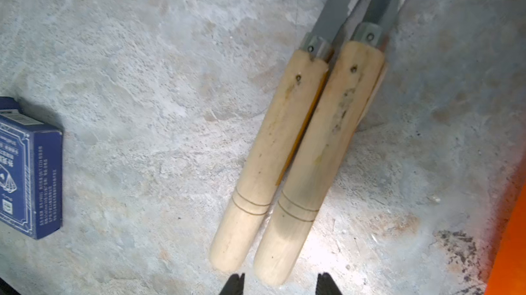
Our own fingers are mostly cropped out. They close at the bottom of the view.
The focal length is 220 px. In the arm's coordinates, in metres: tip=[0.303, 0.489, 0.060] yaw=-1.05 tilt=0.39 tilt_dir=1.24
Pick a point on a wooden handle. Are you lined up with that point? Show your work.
Wooden handle: at (355, 78)
Going straight down, the gripper lands at: (289, 250)
Error right in the image ≈ 0.029 m
Error up in the image ≈ 0.084 m
Image right, in the arm's axes = (cos(yaw), sin(yaw)) = (cos(-1.05), sin(-1.05)) = (0.498, -0.867)
Image up, in the arm's axes = (-sin(yaw), cos(yaw)) = (0.867, 0.498)
Move = error right × image right + error up × image up = 0.029 × (0.498, -0.867) + 0.084 × (0.867, 0.498) = (0.087, 0.017) m
New position = tip + move = (0.303, 0.489) + (0.087, 0.017) = (0.390, 0.506) m
Length of the move = √(0.087² + 0.017²) = 0.089 m
Lined up (within 0.02 m)? 0.089 ≥ 0.02, so no
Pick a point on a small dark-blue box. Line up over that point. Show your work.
Small dark-blue box: at (22, 143)
Going straight down, the gripper lands at: (289, 250)
Error right in the image ≈ -0.208 m
Error up in the image ≈ 0.047 m
Image right, in the arm's axes = (cos(yaw), sin(yaw)) = (cos(-1.05), sin(-1.05)) = (0.498, -0.867)
Image up, in the arm's axes = (-sin(yaw), cos(yaw)) = (0.867, 0.498)
Move = error right × image right + error up × image up = -0.208 × (0.498, -0.867) + 0.047 × (0.867, 0.498) = (-0.063, 0.204) m
New position = tip + move = (0.303, 0.489) + (-0.063, 0.204) = (0.240, 0.693) m
Length of the move = √((-0.063)² + 0.204²) = 0.214 m
Lined up to begin with (within 0.02 m)? 0.214 ≥ 0.02, so no
